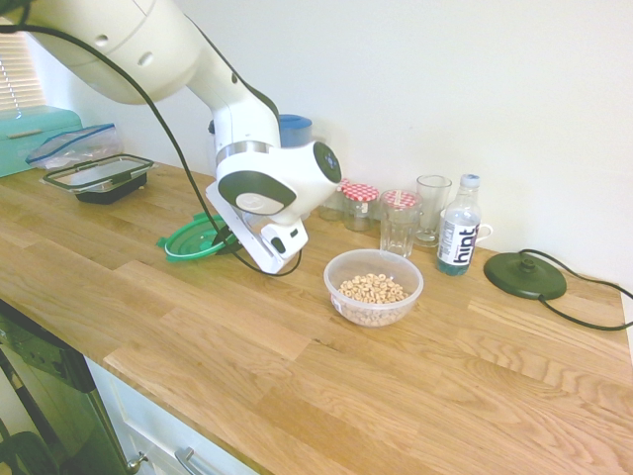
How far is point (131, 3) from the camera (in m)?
0.286
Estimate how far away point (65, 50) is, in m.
0.297
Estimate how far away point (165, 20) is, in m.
0.313
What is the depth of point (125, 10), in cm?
28.5
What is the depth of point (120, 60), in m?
0.306
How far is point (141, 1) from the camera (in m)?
0.292
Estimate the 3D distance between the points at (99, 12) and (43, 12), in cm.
8.1
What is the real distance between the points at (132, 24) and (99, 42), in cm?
2.8
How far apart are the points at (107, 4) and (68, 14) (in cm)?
2.7
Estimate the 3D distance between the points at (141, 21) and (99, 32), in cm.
3.2
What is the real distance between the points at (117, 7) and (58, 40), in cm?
5.1
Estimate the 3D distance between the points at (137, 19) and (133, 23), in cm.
0.5
